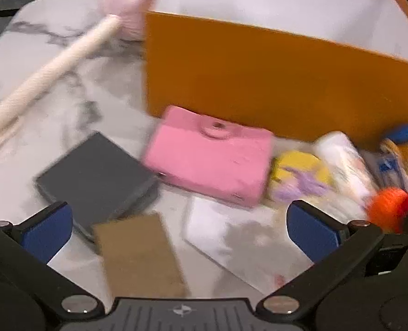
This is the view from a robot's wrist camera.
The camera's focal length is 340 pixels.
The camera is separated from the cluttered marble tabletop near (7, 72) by 14.0 inches.
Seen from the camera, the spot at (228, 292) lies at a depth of 9.3 inches.
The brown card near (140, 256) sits 7.6 inches from the camera.
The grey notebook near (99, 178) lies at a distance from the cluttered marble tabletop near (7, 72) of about 8.9 inches.
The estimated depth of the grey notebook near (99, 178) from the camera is 9.8 inches.
